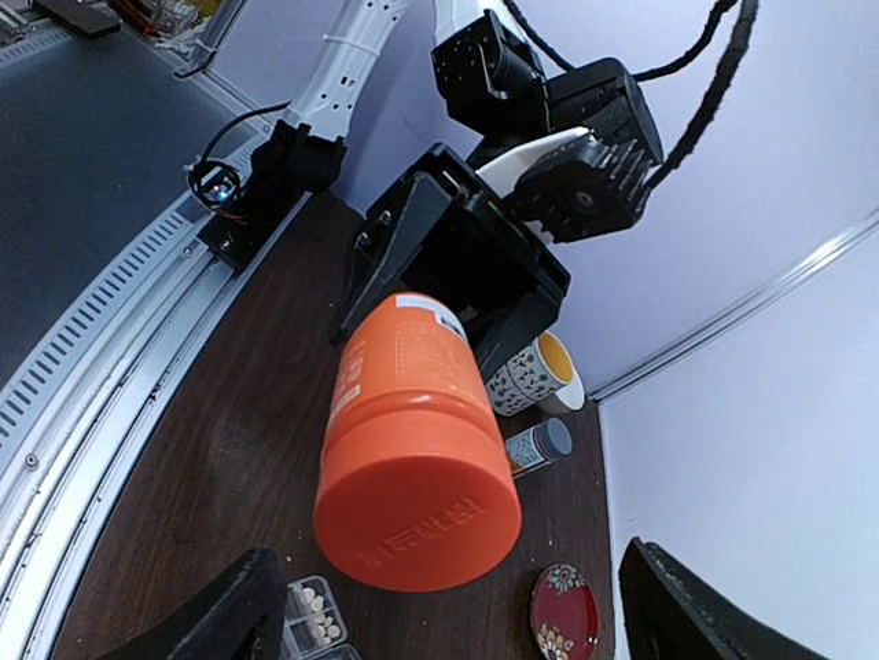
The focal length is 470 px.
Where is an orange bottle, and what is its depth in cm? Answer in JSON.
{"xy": [416, 509], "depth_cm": 10.1}
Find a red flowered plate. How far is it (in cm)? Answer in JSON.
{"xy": [563, 598], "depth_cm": 55.7}
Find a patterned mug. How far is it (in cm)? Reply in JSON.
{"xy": [539, 370], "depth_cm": 62.0}
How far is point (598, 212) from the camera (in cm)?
16.5
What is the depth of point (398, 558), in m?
0.11
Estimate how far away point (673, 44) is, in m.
0.53
